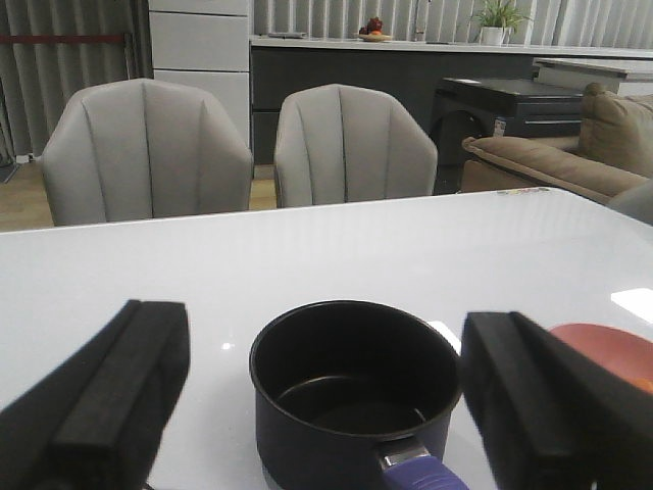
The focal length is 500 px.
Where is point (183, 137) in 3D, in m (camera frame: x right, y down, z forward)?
(-0.367, -0.216, 1.278)

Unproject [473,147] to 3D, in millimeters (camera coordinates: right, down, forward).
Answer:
(551, -281, 1888)

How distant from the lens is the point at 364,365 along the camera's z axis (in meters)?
0.48

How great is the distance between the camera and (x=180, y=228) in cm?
83.8

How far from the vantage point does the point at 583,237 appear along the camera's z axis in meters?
0.89

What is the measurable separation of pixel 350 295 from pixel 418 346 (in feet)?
0.73

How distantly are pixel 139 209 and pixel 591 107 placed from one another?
1.61 m

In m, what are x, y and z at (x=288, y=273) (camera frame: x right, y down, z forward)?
(-0.056, 0.072, 0.711)

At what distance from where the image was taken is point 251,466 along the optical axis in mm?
403

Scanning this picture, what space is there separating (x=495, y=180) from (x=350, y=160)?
0.65 m

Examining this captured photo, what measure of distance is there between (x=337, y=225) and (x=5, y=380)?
1.756ft

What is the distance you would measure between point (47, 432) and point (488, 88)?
225.3 centimetres

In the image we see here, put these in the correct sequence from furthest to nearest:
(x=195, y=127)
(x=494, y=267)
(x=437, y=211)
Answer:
1. (x=195, y=127)
2. (x=437, y=211)
3. (x=494, y=267)

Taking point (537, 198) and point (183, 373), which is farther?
point (537, 198)

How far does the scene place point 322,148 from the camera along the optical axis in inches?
54.52

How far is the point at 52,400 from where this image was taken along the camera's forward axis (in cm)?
7.3

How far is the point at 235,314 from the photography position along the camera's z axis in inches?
23.83

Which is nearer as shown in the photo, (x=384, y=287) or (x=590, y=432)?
(x=590, y=432)

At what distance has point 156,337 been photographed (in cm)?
9.0

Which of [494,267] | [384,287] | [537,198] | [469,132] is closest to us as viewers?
[384,287]

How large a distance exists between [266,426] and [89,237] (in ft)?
1.79

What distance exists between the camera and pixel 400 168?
1.42m

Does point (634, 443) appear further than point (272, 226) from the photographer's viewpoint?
No
